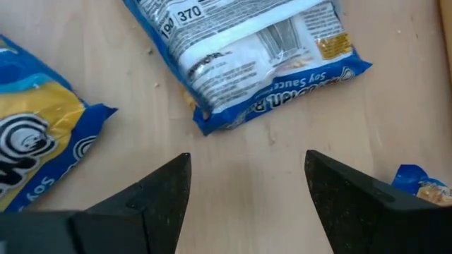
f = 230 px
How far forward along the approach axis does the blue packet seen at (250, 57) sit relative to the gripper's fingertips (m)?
0.04 meters or so.
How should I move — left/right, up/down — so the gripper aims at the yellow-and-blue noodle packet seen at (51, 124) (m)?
That's 0.09 meters to the left and 0.02 meters up.
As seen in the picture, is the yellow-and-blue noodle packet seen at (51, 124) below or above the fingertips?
In the picture, the yellow-and-blue noodle packet seen at (51, 124) is above the fingertips.
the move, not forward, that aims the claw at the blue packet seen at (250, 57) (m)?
Needs 0.00 meters to the right and 0.05 meters up to point at the blue packet seen at (250, 57).
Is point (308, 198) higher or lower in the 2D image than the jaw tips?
In the 2D image, point (308, 198) appears lower than the jaw tips.
